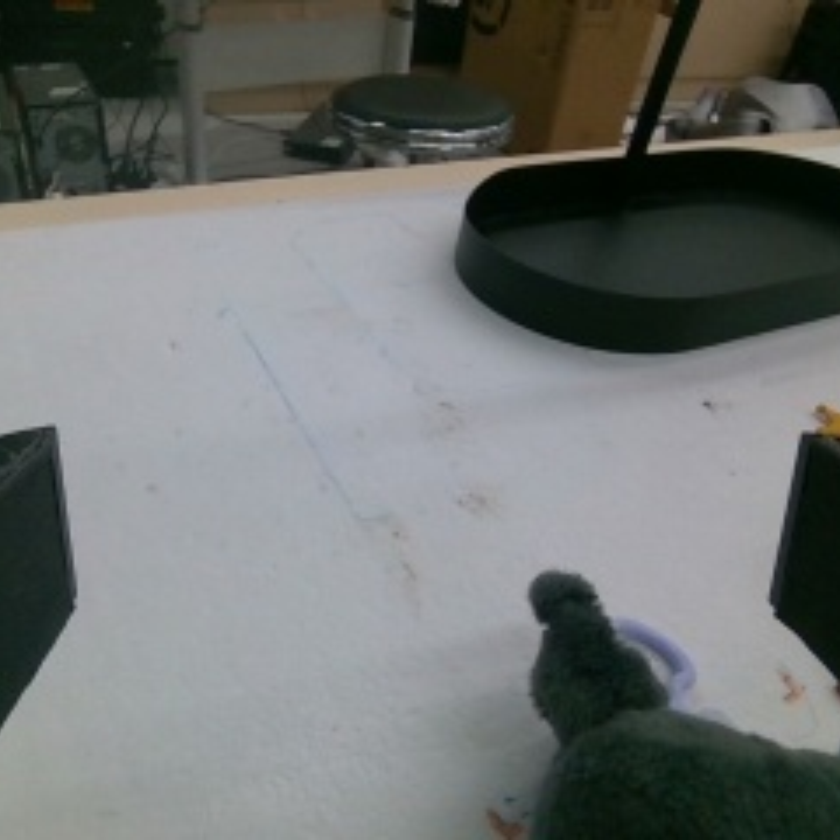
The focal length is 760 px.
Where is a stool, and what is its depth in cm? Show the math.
Position in the image: (414, 117)
Endpoints: (334, 119), (512, 119)
Apparent size = 512 - 334 = 178 px
Actual size: about 29.0 cm
Distance from the camera = focal length * actual size / apparent size = 760 * 29.0 / 178 = 123.8 cm
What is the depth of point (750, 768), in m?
0.14
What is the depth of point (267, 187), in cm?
52.0
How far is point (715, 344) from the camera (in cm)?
36.2
